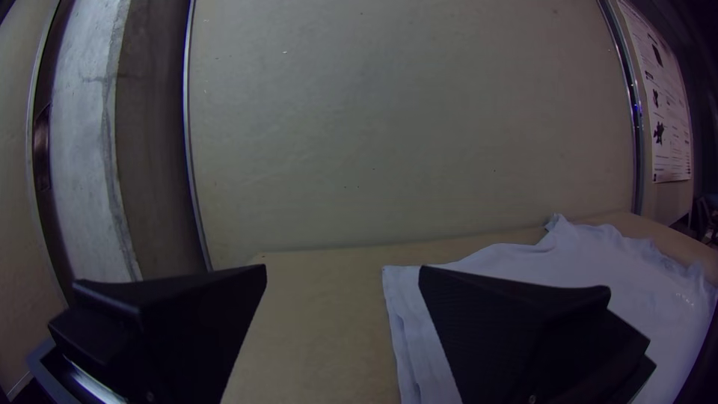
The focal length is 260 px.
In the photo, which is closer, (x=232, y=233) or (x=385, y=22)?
(x=385, y=22)

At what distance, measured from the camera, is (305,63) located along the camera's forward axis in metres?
0.514

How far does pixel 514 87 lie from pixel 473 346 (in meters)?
0.668

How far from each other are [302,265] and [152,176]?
0.435m

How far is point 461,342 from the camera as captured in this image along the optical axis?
6.8 cm

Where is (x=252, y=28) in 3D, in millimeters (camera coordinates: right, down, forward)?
(-221, -433, 497)

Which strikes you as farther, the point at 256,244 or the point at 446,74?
the point at 256,244

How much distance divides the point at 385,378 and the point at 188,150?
637 millimetres

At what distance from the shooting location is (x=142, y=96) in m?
0.454

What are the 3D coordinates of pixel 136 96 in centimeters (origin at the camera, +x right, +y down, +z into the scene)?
(-50.1, -26.4, 43.6)

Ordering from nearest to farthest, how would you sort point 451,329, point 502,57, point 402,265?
1. point 451,329
2. point 402,265
3. point 502,57

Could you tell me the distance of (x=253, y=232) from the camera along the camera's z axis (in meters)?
0.599

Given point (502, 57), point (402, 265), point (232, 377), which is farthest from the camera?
point (502, 57)

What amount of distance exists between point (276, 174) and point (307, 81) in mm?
221

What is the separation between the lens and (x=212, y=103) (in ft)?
1.779

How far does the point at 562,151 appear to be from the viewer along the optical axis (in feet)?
1.659

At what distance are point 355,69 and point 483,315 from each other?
1.837 feet

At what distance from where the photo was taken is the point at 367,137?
54.1 centimetres

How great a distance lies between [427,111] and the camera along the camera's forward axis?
0.521m

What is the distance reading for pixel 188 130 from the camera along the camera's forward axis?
1.810 ft

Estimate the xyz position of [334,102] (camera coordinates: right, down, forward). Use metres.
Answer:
(-0.017, -0.223, 0.530)

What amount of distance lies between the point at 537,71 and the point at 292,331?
0.790 m

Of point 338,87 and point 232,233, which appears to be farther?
point 232,233
